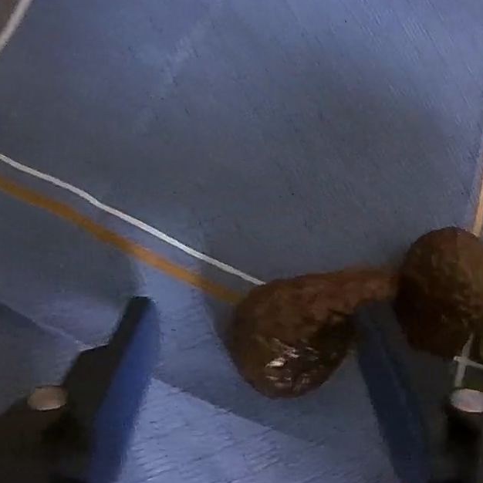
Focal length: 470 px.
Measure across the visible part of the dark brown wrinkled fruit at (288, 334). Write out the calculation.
Physical size ≈ 4.0 cm
Edge pixels: (250, 383), (339, 271)
Size in pixels = sqrt((339 - 250)^2 + (383 - 271)^2) = 143 px
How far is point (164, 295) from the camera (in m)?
0.137
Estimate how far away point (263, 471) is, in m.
0.127
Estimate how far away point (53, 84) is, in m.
0.148
